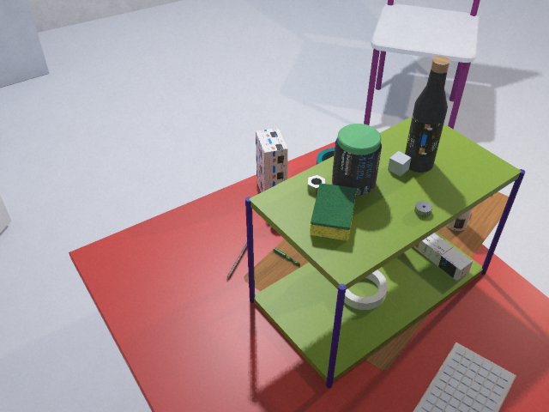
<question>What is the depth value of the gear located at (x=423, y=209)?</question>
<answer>1.07m or so.</answer>
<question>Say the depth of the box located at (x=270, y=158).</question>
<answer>It's 1.45m away.</answer>
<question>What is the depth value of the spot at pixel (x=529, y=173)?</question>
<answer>2.59m or so.</answer>
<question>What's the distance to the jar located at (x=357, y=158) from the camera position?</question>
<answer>Around 1.04m.</answer>
